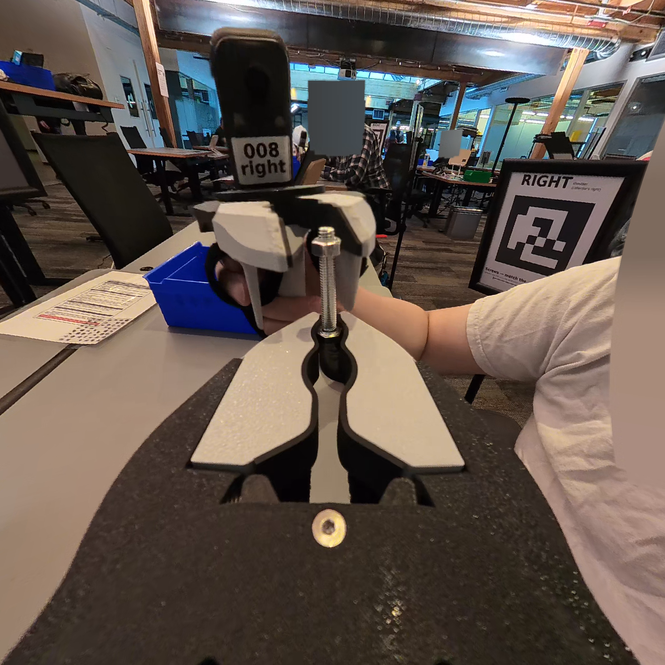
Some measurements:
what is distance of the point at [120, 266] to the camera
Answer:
Roughly 40.5 in
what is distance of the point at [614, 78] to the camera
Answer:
Roughly 187.0 in
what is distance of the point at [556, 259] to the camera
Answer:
Roughly 23.8 in
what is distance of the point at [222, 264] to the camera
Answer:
Roughly 6.5 in
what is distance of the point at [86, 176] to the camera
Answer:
Roughly 37.1 in
